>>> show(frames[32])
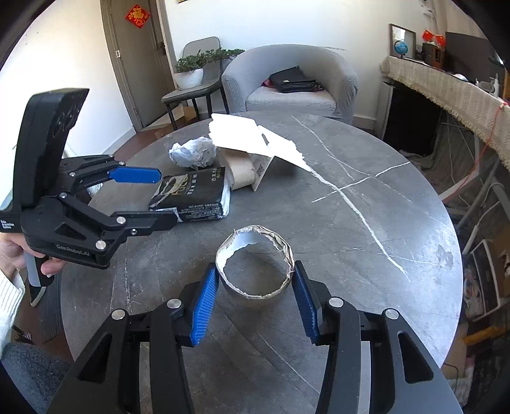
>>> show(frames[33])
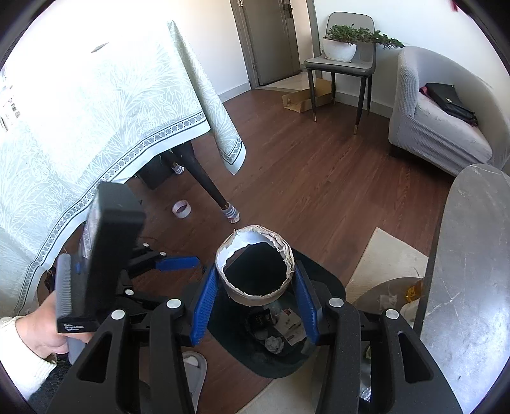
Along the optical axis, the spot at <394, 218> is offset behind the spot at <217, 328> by 296 mm.
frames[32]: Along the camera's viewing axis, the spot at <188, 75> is 1058 mm out.
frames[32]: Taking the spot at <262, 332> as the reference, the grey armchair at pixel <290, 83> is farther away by 834 mm.
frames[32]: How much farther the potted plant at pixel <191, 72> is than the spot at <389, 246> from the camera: 903 mm.
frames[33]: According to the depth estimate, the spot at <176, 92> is 309 mm from the camera.
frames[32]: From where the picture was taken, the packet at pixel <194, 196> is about 160 mm away.
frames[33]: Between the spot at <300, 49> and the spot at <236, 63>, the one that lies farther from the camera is the spot at <300, 49>.
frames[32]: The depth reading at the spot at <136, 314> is 69 mm.
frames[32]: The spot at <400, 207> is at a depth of 158 mm.
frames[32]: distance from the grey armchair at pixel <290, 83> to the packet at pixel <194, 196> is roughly 1117 mm
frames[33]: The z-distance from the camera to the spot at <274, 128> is 1199 mm.
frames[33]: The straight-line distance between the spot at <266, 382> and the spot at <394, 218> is 745 mm.
